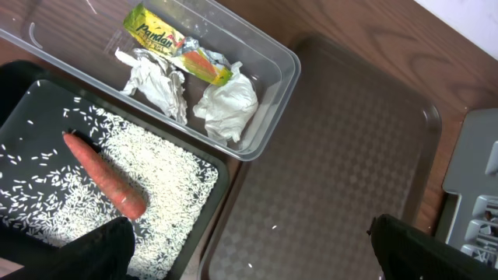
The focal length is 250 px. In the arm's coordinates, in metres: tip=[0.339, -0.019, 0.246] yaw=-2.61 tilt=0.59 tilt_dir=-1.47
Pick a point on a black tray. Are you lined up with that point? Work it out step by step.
Black tray: at (23, 250)
Where the gripper would land: (198, 178)
Offset right in the image ~ -0.188 m
Offset up in the image ~ -0.077 m
Image right, in the arm's axes = (cos(yaw), sin(yaw)) = (cos(-2.61), sin(-2.61)) = (-0.862, -0.507)
Image up, in the arm's axes = (-sin(yaw), cos(yaw)) = (0.507, -0.862)
Move = offset right * image right + offset up * image up = -0.188 * (-0.862, -0.507) + (-0.077) * (0.507, -0.862) = (0.123, 0.162) m
Target = tip + move = (0.339, -0.019) + (0.123, 0.162) = (0.462, 0.143) m
Distance to move = sqrt(0.123**2 + 0.162**2) = 0.203 m
Lined up (within 0.02 m)? 0.203 >= 0.02, so no
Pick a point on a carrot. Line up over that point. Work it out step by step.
Carrot: at (121, 194)
Where the gripper would land: (198, 178)
Offset right in the image ~ -0.089 m
Offset up in the image ~ -0.017 m
Image right, in the arm's axes = (cos(yaw), sin(yaw)) = (cos(-2.61), sin(-2.61)) = (-0.862, -0.507)
Image up, in the arm's axes = (-sin(yaw), cos(yaw)) = (0.507, -0.862)
Move = offset right * image right + offset up * image up = -0.089 * (-0.862, -0.507) + (-0.017) * (0.507, -0.862) = (0.068, 0.060) m
Target = tip + move = (0.339, -0.019) + (0.068, 0.060) = (0.407, 0.041) m
Distance to move = sqrt(0.068**2 + 0.060**2) = 0.091 m
Lined up already (within 0.02 m)? 0.091 >= 0.02, so no
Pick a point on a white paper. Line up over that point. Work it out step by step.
White paper: at (156, 78)
Where the gripper would land: (198, 178)
Offset right in the image ~ -0.053 m
Offset up in the image ~ 0.118 m
Image right, in the arm's axes = (cos(yaw), sin(yaw)) = (cos(-2.61), sin(-2.61)) = (-0.862, -0.507)
Image up, in the arm's axes = (-sin(yaw), cos(yaw)) = (0.507, -0.862)
Move = offset right * image right + offset up * image up = -0.053 * (-0.862, -0.507) + 0.118 * (0.507, -0.862) = (0.106, -0.075) m
Target = tip + move = (0.339, -0.019) + (0.106, -0.075) = (0.445, -0.094) m
Distance to move = sqrt(0.106**2 + (-0.075)**2) = 0.130 m
Lined up already (within 0.02 m)? 0.130 >= 0.02, so no
